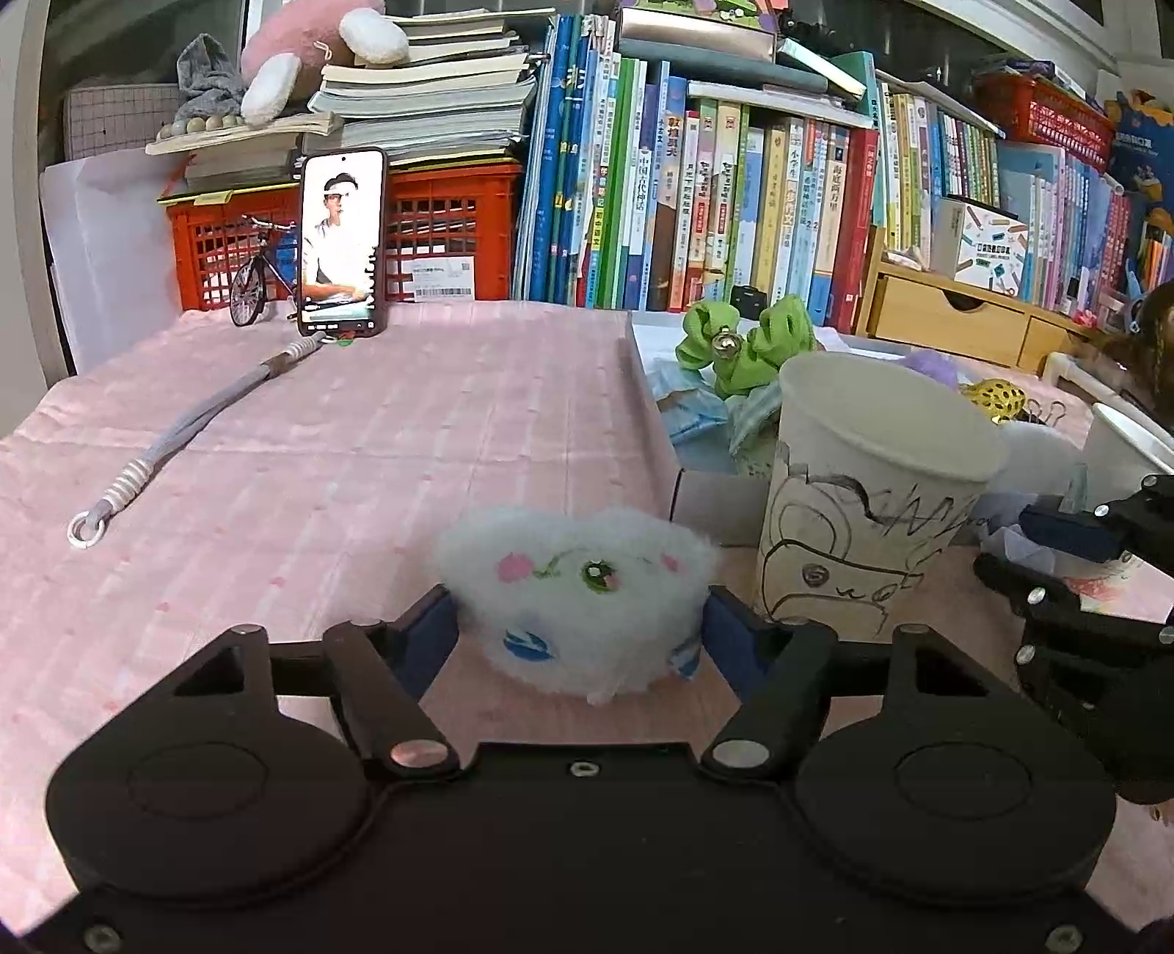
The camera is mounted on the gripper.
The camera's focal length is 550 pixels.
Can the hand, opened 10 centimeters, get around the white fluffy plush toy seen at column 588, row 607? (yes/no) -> Yes
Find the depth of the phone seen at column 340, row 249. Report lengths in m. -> 0.403
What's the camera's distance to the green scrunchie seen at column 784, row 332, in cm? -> 26.0
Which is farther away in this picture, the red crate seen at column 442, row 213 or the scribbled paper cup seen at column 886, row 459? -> red crate
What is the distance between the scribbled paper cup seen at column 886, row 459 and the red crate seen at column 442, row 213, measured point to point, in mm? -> 445
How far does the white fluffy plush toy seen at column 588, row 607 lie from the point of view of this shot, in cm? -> 13.4
